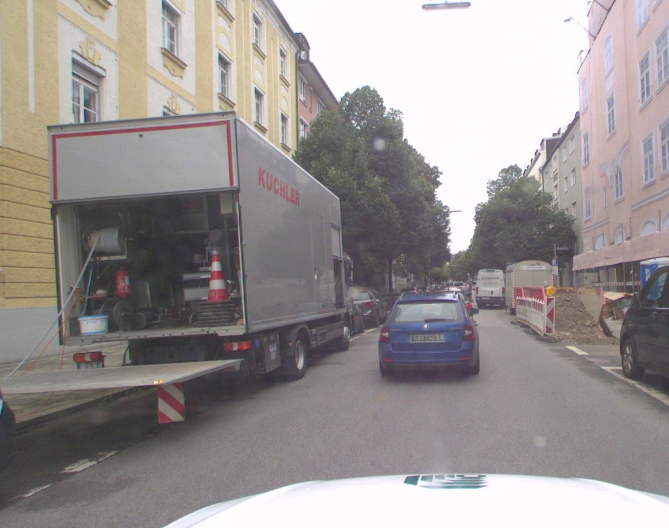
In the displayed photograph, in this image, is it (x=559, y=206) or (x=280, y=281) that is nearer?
(x=280, y=281)

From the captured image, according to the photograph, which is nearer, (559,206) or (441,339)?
(441,339)

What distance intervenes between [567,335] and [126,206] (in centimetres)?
1168

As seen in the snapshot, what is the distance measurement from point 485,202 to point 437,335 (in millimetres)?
35440

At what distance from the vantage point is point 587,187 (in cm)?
2933

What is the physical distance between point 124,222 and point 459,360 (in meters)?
5.35

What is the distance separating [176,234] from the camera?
31.0ft

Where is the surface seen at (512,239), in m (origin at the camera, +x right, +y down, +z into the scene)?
(13.75, -1.91, 36.83)

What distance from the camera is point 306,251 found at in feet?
31.7

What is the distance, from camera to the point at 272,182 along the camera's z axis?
27.5 ft

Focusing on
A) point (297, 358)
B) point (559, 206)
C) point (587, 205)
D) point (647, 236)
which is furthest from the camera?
point (559, 206)

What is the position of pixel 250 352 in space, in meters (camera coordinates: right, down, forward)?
(-1.06, 1.19, 7.12)

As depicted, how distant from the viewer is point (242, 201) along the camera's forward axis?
7227 millimetres

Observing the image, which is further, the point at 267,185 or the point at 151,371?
the point at 267,185

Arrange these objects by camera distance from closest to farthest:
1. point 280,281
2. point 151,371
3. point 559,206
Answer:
point 151,371 < point 280,281 < point 559,206

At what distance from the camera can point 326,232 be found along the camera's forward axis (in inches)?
450

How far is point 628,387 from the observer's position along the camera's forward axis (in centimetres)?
678

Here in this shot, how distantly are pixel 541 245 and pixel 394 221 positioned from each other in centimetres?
1873

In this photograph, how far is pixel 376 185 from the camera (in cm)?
2320

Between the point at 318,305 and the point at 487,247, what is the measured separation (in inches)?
1221

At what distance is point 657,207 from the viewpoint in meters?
18.5

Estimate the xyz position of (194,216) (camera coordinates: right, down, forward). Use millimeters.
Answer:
(-2407, -828, 9852)

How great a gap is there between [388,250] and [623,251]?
19493 millimetres
